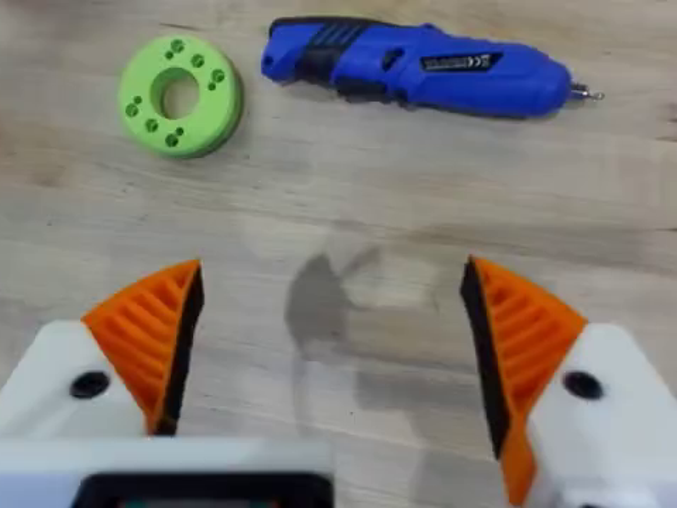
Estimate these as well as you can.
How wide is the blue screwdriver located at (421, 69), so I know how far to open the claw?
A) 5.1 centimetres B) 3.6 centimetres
A
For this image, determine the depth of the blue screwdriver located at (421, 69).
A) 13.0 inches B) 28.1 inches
A
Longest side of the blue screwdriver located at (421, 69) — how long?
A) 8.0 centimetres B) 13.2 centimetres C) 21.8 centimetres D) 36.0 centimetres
C
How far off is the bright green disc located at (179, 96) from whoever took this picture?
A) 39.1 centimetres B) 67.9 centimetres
A
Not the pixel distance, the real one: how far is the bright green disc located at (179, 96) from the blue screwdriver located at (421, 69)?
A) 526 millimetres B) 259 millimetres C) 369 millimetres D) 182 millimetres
D
